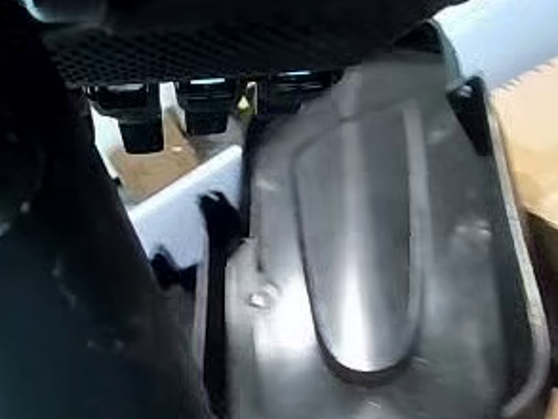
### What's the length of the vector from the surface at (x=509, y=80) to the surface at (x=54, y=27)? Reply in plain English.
It comes to 15 inches.

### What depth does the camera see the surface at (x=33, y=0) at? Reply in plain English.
Close to 2 inches.

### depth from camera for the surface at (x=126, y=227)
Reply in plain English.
It's 3 inches away.

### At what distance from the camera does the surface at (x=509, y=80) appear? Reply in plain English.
16 inches or so.

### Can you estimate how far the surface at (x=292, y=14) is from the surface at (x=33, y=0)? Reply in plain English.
Roughly 1 inch in a straight line.

